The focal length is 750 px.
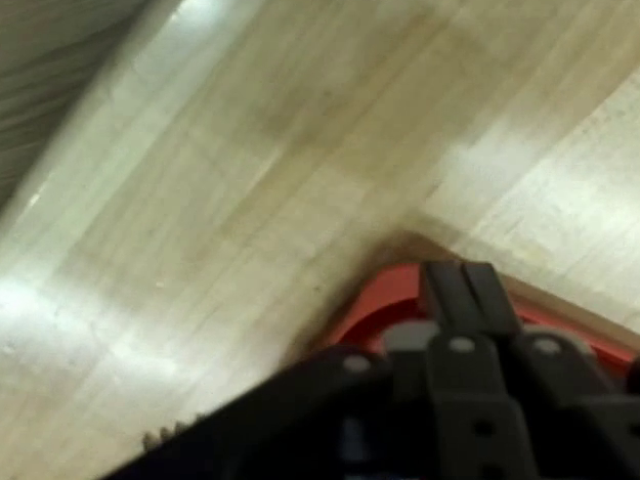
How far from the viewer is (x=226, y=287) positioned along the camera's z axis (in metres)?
0.208

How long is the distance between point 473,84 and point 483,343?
3.02 inches

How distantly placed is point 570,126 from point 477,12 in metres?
0.038

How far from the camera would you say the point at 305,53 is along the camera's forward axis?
0.582 ft

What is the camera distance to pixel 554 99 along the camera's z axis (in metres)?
0.183

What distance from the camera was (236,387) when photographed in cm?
22.6

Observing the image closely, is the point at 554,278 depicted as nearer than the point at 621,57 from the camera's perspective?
No

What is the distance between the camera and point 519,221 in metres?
0.199

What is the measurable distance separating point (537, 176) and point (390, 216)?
0.039 meters

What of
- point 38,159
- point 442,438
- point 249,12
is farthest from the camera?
point 38,159

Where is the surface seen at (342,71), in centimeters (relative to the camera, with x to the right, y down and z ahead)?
(0.5, -4.0, 17.9)

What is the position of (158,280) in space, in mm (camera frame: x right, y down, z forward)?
(-44, 11, 207)

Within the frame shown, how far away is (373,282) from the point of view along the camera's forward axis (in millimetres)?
201

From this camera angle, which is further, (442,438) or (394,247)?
(394,247)

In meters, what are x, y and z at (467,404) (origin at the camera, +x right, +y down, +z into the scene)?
(0.020, 0.023, 0.103)

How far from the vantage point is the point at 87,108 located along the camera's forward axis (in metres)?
0.185

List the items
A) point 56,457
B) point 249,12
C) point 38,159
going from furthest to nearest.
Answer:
point 56,457 → point 38,159 → point 249,12

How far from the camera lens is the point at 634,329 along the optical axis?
21.5 cm

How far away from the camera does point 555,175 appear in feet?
0.630

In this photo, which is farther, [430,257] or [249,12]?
[430,257]

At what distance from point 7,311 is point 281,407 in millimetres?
132

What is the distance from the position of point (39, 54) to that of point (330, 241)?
384mm
